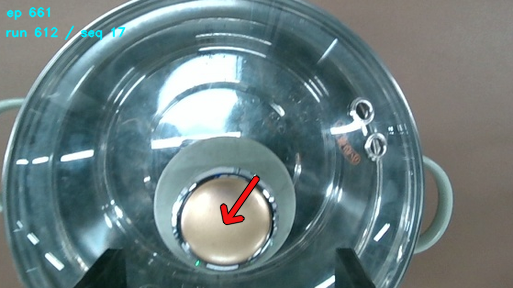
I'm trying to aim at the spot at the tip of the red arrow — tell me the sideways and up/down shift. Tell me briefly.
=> Adjust 1 mm to the left and 22 mm up.
